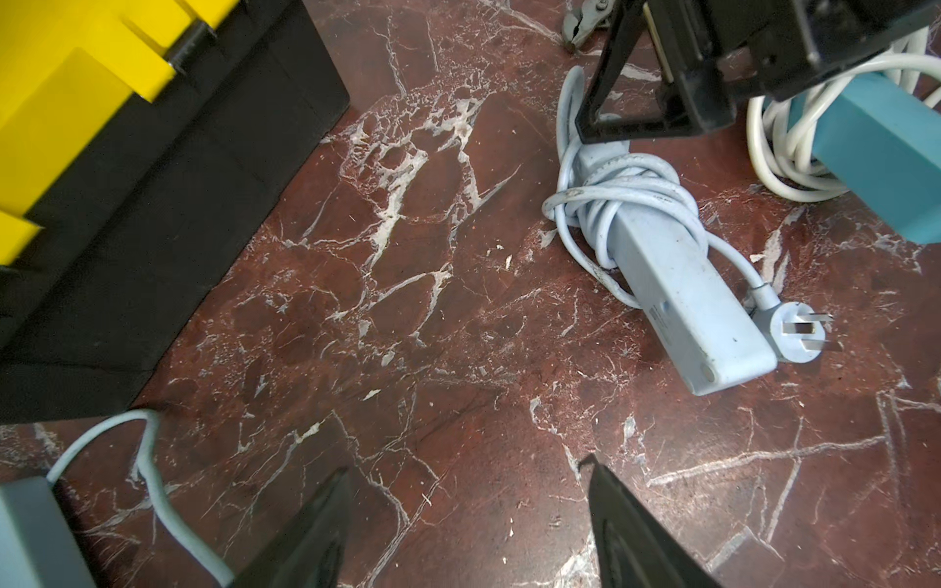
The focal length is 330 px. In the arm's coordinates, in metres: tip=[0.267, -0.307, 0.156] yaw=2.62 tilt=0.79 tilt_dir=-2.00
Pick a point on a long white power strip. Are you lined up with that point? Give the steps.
Long white power strip: pixel (622, 197)
Where the gripper would land, going straight down: (489, 437)
Offset right in the picture ≈ 0.085 m
Offset up in the picture ≈ 0.131 m
Picture right, in the arm's axes = (cos(yaw), sin(yaw)) = (cos(2.62), sin(2.62)) = (-0.867, 0.498)
Picture up, in the arm's axes = (-sin(yaw), cos(yaw)) = (-0.498, -0.867)
Move = offset right · picture right + offset up · picture up = 0.085 · (-0.867, 0.498) + 0.131 · (-0.498, -0.867) = (-0.139, -0.071) m
Target = tip + move = (0.267, -0.307) + (-0.139, -0.071) = (0.128, -0.378) m
Distance to move = √((-0.139)² + (-0.071)²) = 0.156 m
Lined up (within 0.02 m)? 0.156 ≥ 0.02, so no
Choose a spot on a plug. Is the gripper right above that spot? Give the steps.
Plug: pixel (789, 323)
Where the gripper would land, going straight down: (489, 437)
Offset right in the picture ≈ 0.194 m
Offset up in the picture ≈ 0.065 m
Picture right, in the arm's axes = (cos(yaw), sin(yaw)) = (cos(2.62), sin(2.62)) = (-0.867, 0.498)
Picture up, in the arm's axes = (-sin(yaw), cos(yaw)) = (-0.498, -0.867)
Move = offset right · picture right + offset up · picture up = 0.194 · (-0.867, 0.498) + 0.065 · (-0.498, -0.867) = (-0.201, 0.040) m
Target = tip + move = (0.267, -0.307) + (-0.201, 0.040) = (0.066, -0.267) m
Distance to move = √((-0.201)² + 0.040²) = 0.205 m
Lined up (within 0.02 m)? 0.205 ≥ 0.02, so no
